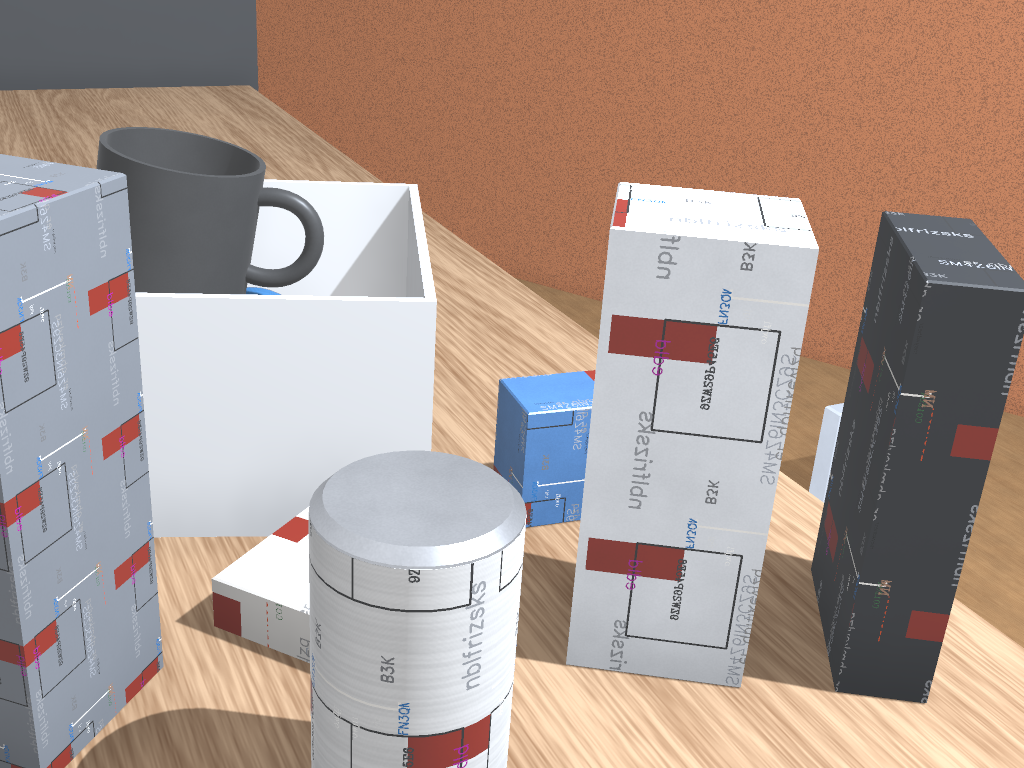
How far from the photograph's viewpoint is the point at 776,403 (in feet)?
1.37

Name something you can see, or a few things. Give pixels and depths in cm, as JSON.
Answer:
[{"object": "mug", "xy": [200, 212], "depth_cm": 57.3}]

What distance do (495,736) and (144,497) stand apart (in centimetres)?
15.6

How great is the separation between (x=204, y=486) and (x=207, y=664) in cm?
10.0

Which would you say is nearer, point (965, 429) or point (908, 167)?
point (965, 429)

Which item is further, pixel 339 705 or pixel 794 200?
pixel 794 200

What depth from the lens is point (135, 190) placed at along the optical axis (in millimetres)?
565

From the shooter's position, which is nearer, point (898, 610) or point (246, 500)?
point (898, 610)

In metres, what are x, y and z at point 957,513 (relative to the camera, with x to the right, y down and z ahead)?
(0.166, 0.048, 0.431)

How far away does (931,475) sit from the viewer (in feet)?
1.40

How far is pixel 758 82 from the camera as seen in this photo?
2.90 m

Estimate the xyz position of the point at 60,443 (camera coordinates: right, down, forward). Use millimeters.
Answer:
(-144, 19, 369)

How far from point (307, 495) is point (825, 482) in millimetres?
1801

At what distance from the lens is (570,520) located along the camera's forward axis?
57.8 centimetres

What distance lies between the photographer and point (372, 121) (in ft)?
11.84

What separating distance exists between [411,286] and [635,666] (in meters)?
0.27

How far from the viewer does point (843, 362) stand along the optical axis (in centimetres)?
300.6

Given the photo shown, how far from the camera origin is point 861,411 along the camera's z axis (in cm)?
47.7
